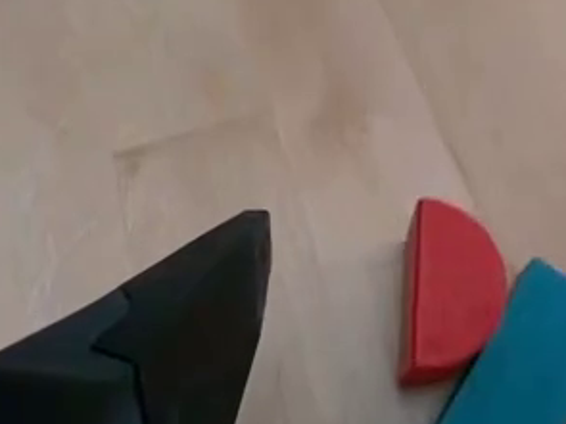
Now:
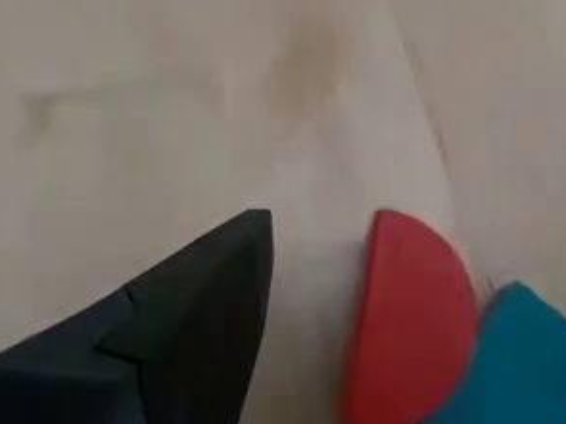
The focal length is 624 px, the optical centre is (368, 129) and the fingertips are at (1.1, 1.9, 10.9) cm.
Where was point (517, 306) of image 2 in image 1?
[536, 275]
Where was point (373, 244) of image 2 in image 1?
[418, 225]
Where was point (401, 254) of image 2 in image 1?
[443, 231]
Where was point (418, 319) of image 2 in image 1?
[459, 273]
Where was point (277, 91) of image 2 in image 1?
[318, 128]
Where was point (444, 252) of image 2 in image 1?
[475, 228]
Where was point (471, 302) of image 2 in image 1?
[499, 257]
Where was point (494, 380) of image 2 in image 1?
[524, 332]
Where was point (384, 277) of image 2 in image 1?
[430, 248]
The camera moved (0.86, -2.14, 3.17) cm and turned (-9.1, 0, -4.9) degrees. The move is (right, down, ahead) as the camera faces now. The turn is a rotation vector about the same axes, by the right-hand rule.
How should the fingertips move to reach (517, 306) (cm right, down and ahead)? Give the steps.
In image 1: (536, 275)
Lens distortion: small
Corrected for the turn = (536, 275) rotated by (9.1, 0, 4.9) degrees = (523, 187)
Disparity in y = 187 - 306 = -119 px
Pixels from centre = 187 - 129 = 58 px
Depth = (focal length * move down - pixels from centre * move ahead) / disparity = (624 * (-2.14) - 58 * 3.17) / (-119) = (-1335.36 - 183.86) / (-119) = -1519.22 / (-119) = 12.8 cm
Right of the camera = (x - centre x) * depth / focal length = (517 - 368) * 12.8 / 624 = 3.1 cm
Down from the camera = (y - centre y) * depth / focal length = (306 - 129) * 12.8 / 624 = 3.6 cm
Offset = (right, down, depth) - fingertips = (3.1, 3.6, 12.8) - (1.1, 1.9, 10.9) = (2.0, 1.7, 1.9) cm
If I closed now, would that point be between the fingertips? no
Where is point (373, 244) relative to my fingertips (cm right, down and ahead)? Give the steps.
In image 1: (418, 225)
Lens distortion: small
Corrected for the turn = (418, 225) rotated by (9.1, 0, 4.9) degrees = (413, 129)
Disparity in y = 129 - 244 = -115 px
Pixels from centre = 129 - 129 = 0 px
Depth = (focal length * move down - pixels from centre * move ahead) / disparity = (624 * (-2.14) - 0 * 3.17) / (-115) = (-1335.36 - 0) / (-115) = -1335.36 / (-115) = 11.6 cm
Right of the camera = (x - centre x) * depth / focal length = (373 - 368) * 11.6 / 624 = 0.1 cm
Down from the camera = (y - centre y) * depth / focal length = (244 - 129) * 11.6 / 624 = 2.1 cm
Offset = (right, down, depth) - fingertips = (0.1, 2.1, 11.6) - (1.1, 1.9, 10.9) = (-1.0, 0.2, 0.7) cm
If I closed now, would that point be between the fingertips? maybe
